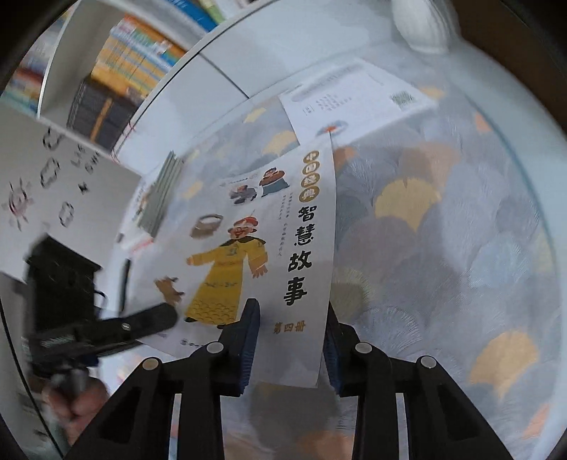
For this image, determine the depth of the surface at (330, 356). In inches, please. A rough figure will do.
3 inches
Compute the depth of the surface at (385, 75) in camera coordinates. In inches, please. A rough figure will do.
8 inches
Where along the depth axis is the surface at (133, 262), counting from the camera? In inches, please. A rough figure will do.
17 inches
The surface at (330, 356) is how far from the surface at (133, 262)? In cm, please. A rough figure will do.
53 centimeters
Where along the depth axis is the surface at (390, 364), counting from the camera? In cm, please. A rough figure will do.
6 centimeters
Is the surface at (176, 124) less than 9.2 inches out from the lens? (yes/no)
no
